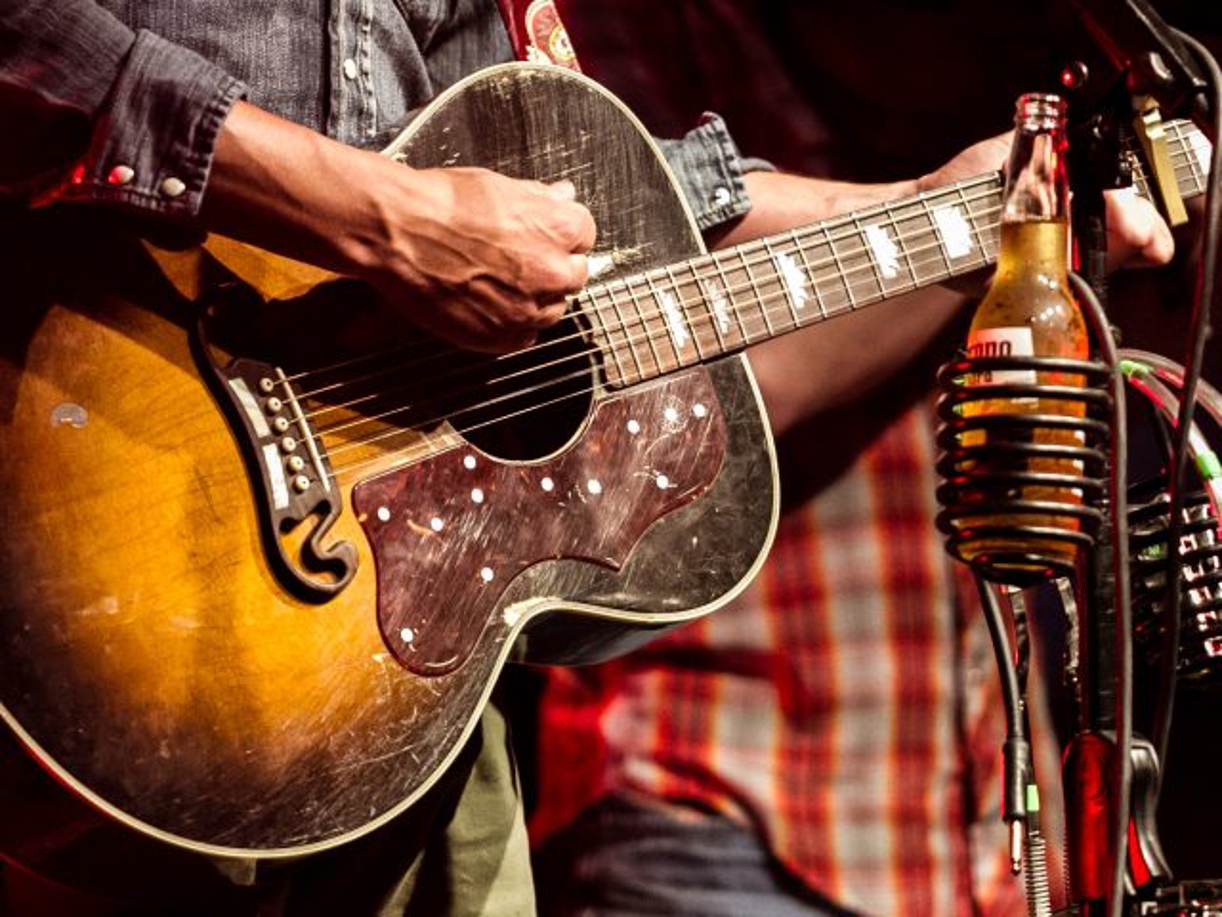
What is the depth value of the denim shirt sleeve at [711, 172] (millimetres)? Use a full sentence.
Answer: Relative to the camera, the denim shirt sleeve at [711, 172] sits at a depth of 1540 millimetres.
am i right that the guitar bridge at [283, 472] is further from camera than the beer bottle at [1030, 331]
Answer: yes
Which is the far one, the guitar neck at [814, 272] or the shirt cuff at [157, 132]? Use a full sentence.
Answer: Of the two, the guitar neck at [814, 272] and the shirt cuff at [157, 132], the farther is the guitar neck.
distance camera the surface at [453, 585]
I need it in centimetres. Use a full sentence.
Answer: From the lens, the surface at [453, 585] is about 132.1 centimetres away.
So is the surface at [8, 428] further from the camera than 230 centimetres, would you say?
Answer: no
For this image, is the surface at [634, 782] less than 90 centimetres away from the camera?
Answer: no
